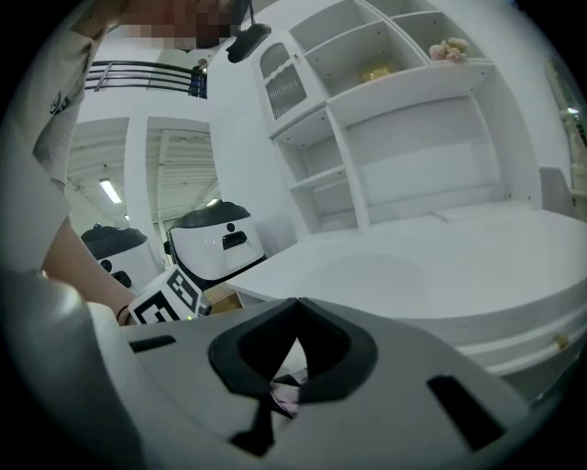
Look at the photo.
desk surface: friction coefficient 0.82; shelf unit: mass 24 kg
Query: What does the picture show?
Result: A fisheye view past a gripper shows a white desk with a shelf unit, a person's arm on the left, and white-and-black machines in the background.
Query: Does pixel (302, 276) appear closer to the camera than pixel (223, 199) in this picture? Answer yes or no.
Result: yes
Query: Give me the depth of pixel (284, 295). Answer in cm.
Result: 23.3 centimeters
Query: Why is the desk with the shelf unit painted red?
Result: It isn't red; the desk is white.
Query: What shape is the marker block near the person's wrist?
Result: It looks like a cube.
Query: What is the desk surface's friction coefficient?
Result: The desk surface's friction coefficient is 0.82.
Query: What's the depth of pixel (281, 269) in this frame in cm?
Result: 36.3 centimeters
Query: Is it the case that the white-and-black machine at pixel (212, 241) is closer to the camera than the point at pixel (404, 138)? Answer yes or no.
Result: no
